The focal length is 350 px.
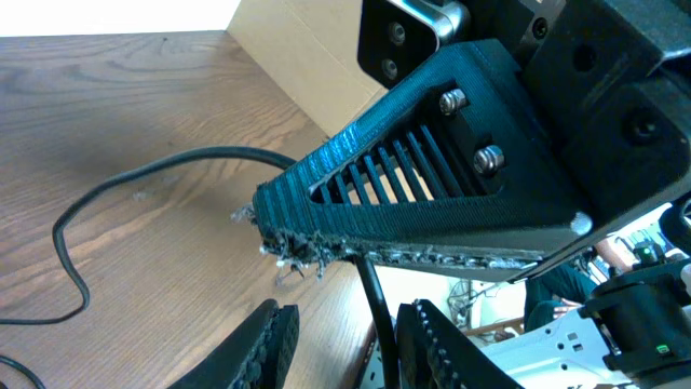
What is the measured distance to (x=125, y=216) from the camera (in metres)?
0.470

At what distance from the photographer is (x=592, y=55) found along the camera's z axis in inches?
3.10

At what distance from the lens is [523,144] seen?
0.088m

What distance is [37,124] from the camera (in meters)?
0.463

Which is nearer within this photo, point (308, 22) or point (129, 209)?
point (129, 209)

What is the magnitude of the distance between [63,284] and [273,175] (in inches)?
15.62

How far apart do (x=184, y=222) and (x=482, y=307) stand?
2551 mm

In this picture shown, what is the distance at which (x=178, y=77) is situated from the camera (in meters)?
0.699

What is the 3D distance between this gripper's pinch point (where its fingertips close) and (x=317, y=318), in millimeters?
519

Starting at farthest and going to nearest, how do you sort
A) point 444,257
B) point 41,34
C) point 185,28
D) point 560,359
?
point 185,28 → point 41,34 → point 560,359 → point 444,257

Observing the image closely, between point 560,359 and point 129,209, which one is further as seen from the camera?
point 129,209

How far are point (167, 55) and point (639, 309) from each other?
849 mm

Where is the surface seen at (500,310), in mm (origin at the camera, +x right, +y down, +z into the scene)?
(1127, 854, 2578)

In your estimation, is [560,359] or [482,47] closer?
[482,47]

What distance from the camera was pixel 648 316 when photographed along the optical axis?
30.9cm

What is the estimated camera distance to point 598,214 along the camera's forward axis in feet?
0.257

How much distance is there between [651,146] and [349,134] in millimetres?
67

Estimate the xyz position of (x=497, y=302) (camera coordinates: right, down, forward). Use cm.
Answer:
(113.3, 81.2, 264.9)

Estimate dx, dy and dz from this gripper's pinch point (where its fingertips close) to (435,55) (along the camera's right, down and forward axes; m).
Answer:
(0.027, -0.075, 0.009)

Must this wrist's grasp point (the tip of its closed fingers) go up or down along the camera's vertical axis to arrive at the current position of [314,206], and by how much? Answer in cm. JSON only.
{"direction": "up", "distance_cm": 3.1}

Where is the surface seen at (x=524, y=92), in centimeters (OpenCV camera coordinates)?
(4.8, -2.8, 9.4)

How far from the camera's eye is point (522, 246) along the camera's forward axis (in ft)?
0.279

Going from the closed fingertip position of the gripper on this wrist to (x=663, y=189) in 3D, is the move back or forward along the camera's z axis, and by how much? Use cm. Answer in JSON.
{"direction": "back", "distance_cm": 3.0}

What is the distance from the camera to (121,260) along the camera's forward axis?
43.4cm

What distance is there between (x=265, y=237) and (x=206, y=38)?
90.9cm

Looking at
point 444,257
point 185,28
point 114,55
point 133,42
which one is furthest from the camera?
point 185,28

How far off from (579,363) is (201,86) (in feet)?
2.508
